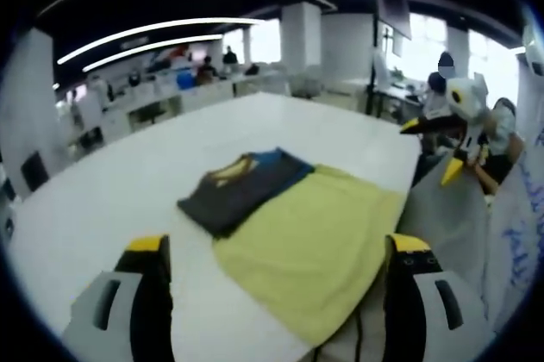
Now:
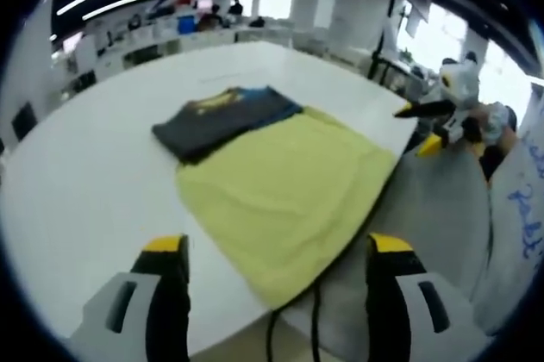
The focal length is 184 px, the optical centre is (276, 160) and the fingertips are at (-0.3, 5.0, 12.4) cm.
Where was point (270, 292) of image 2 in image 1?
[311, 334]
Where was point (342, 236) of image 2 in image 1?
[364, 282]
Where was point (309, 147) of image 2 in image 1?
[326, 207]
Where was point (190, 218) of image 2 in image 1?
[234, 287]
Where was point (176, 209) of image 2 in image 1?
[219, 281]
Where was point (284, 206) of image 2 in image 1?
[312, 266]
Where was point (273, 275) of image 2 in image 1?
[312, 321]
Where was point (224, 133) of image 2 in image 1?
[248, 205]
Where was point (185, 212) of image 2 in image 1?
[228, 282]
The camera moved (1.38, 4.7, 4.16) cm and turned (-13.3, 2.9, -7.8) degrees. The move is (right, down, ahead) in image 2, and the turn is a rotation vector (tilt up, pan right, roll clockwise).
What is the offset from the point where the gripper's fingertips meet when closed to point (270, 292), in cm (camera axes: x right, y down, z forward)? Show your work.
Same point in image 1: (311, 334)
Lens distortion: too large to triangulate
Depth ≈ 15.9 cm
Right of the camera ≈ -0.6 cm
Down from the camera ≈ 14.1 cm
From the fingertips = (right, down, depth) - fingertips = (-0.6, 14.1, 15.9) - (-0.3, 5.0, 12.4) = (-0.3, 9.1, 3.5) cm
Between the fingers? no
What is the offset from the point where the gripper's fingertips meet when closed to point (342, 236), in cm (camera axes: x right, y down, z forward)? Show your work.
Same point in image 1: (364, 282)
Lens distortion: too large to triangulate
Depth ≈ 21.7 cm
Right of the camera ≈ 8.8 cm
Down from the camera ≈ 10.1 cm
From the fingertips = (right, down, depth) - fingertips = (8.8, 10.1, 21.7) - (-0.3, 5.0, 12.4) = (9.1, 5.1, 9.3) cm
Between the fingers? no
